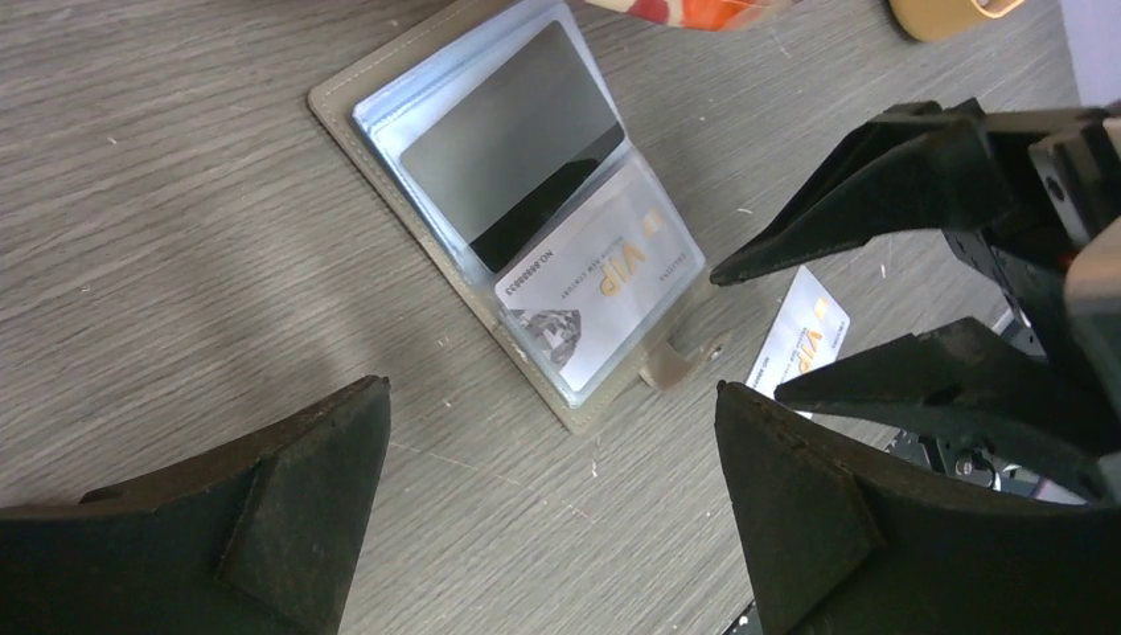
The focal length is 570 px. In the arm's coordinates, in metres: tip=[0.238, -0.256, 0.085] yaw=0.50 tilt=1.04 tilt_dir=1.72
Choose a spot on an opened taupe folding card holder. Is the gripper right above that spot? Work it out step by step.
Opened taupe folding card holder: pixel (529, 199)
Going straight down, the gripper lands at: (455, 382)
Error right in the image ≈ 0.022 m
Error up in the image ≈ 0.068 m
Image right, in the arm's axes = (cos(yaw), sin(yaw)) = (cos(0.50), sin(0.50)) = (0.878, 0.479)
Image up, in the arm's axes = (-sin(yaw), cos(yaw)) = (-0.479, 0.878)
Move = error right × image right + error up × image up = 0.022 × (0.878, 0.479) + 0.068 × (-0.479, 0.878) = (-0.013, 0.070) m
New position = tip + move = (0.238, -0.256) + (-0.013, 0.070) = (0.225, -0.186) m
Distance to move = √((-0.013)² + 0.070²) = 0.071 m
Lined up (within 0.02 m)? 0.071 ≥ 0.02, so no
